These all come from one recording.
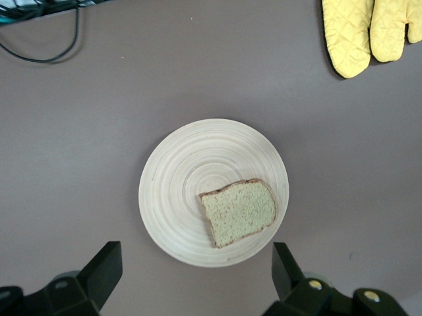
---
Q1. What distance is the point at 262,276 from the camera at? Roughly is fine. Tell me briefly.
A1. About 0.59 meters from the camera.

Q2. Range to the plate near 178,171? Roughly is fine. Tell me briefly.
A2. Somewhere near 0.52 meters.

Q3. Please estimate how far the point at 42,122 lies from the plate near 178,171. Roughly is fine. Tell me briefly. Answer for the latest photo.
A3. approx 0.27 meters

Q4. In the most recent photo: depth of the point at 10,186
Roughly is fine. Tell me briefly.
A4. Maybe 0.48 meters.

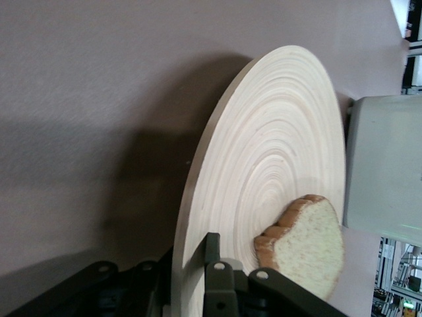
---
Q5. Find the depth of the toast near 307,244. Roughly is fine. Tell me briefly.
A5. Estimated at 0.25 meters.

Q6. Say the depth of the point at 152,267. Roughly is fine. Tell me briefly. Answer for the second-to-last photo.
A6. Estimated at 0.55 meters.

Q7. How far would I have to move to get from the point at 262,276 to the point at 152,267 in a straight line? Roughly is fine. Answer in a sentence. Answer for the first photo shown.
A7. It comes to 0.25 meters.

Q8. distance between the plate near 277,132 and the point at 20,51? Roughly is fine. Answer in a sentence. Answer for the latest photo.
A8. That's roughly 0.18 meters.

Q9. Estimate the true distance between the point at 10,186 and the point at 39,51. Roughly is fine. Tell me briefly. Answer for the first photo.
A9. ~0.26 meters

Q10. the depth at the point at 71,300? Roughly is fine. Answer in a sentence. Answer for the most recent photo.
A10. The camera is 0.09 meters from the point at 71,300.

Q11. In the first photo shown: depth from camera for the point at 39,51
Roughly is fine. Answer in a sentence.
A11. It's roughly 0.47 meters from the lens.

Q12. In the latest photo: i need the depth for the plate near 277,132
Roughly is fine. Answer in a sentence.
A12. The plate near 277,132 sits about 0.22 meters away.

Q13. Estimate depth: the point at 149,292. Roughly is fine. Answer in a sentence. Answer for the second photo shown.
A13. Its depth is about 0.09 meters.

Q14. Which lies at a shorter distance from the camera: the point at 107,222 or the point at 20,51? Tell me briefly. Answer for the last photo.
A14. The point at 20,51, it seems.

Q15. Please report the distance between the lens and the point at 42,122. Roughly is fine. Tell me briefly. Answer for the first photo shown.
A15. Maybe 0.48 meters.

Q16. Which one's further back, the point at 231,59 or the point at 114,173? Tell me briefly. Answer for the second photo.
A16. Probably the point at 231,59.

